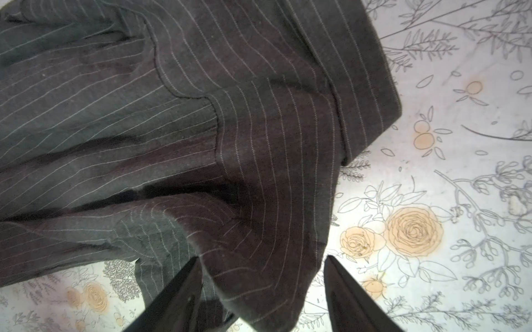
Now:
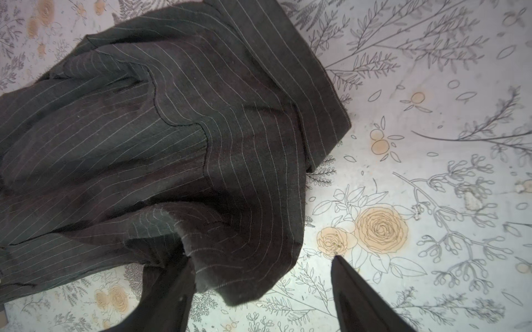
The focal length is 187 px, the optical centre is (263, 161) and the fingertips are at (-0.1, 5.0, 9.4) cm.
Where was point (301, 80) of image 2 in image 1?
[346, 54]
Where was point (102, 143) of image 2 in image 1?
[79, 113]
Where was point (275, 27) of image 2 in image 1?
out of view
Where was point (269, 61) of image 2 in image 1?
[310, 24]
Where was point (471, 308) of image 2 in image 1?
[498, 314]
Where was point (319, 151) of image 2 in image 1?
[359, 141]
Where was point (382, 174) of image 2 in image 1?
[422, 172]
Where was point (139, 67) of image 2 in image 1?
[132, 16]
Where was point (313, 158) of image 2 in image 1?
[351, 149]
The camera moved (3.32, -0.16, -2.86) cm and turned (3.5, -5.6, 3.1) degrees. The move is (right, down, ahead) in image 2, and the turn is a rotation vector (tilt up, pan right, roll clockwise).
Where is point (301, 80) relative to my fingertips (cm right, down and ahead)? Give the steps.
In image 1: (346, 54)
Lens distortion: small
Corrected for the turn = (346, 54) rotated by (-3.5, 5.6, -3.1) degrees = (360, 59)
Disparity in x = 360 − 301 = 59 px
Pixels from centre = 360 − 263 = 97 px
Depth = (focal length × move right − pixels from centre × move ahead) ÷ disparity = (187 × 3.32 − 97 × (-2.86)) ÷ 59 = (620.84 − (-277.42)) ÷ 59 = 898.26 ÷ 59 = 15.2 cm
Right of the camera ≈ 3.2 cm
Down from the camera ≈ -6.2 cm
Offset = (right, down, depth) − fingertips = (3.2, -6.2, 15.2) − (-0.1, 5.0, 9.4) = (3.3, -11.2, 5.8) cm
Is that point where the fingertips would close? no
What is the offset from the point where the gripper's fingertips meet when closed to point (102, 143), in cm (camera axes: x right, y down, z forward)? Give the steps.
In image 1: (79, 113)
Lens distortion: small
Corrected for the turn = (79, 113) rotated by (-3.5, 5.6, -3.1) degrees = (112, 137)
Disparity in x = 112 − 102 = 10 px
Pixels from centre = 112 − 263 = -151 px
Depth = (focal length × move right − pixels from centre × move ahead) ÷ disparity = (187 × 3.32 − (-151) × (-2.86)) ÷ 10 = (620.84 − 431.86) ÷ 10 = 188.98 ÷ 10 = 18.9 cm
Right of the camera = (x − centre x) × depth ÷ focal length = (102 − 263) × 18.9 ÷ 187 = -16.3 cm
Down from the camera = (y − centre y) × depth ÷ focal length = (143 − 161) × 18.9 ÷ 187 = -1.8 cm
Offset = (right, down, depth) − fingertips = (-16.3, -1.8, 18.9) − (-0.1, 5.0, 9.4) = (-16.2, -6.8, 9.5) cm
Is that point where the fingertips would close? no
